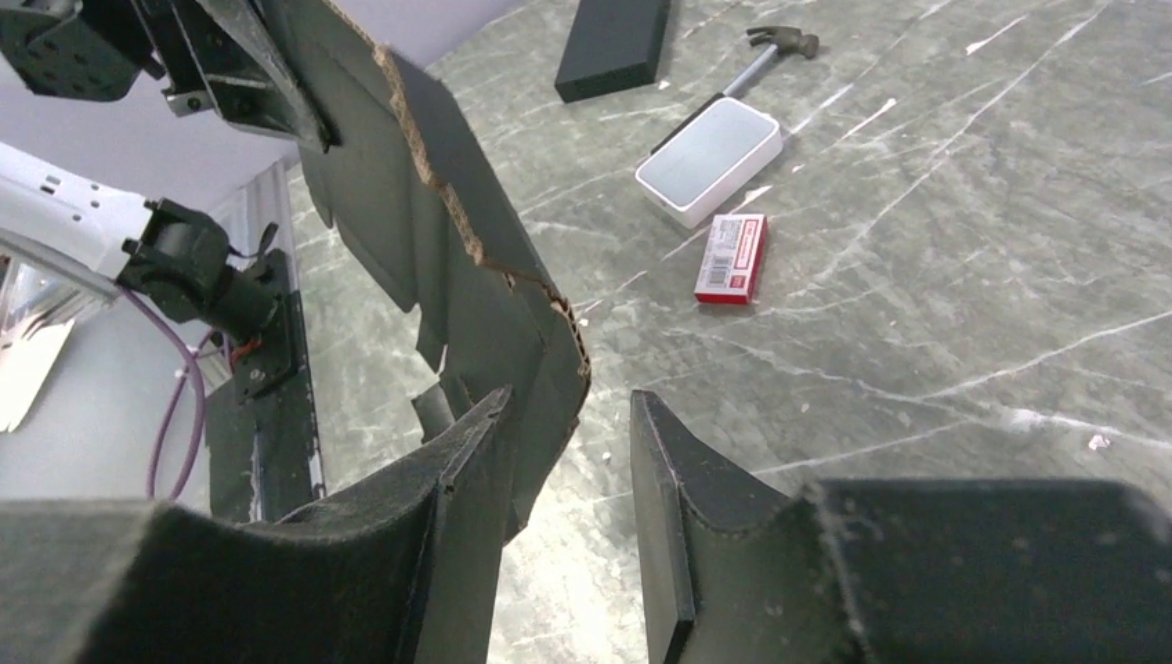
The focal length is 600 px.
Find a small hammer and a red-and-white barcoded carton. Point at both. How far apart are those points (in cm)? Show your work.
Small hammer: pixel (787, 42), depth: about 51.5 cm
Red-and-white barcoded carton: pixel (734, 252), depth: about 42.4 cm
Difference in the image plane: about 20.5 cm
Depth difference = 51.5 - 42.4 = 9.1 cm
Distance = sqrt(difference in the image plane^2 + depth difference^2) = sqrt(20.5^2 + 9.1^2) = 22.4 cm
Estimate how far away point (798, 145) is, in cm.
46.8
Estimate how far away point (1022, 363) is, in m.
0.328
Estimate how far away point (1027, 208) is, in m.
0.369
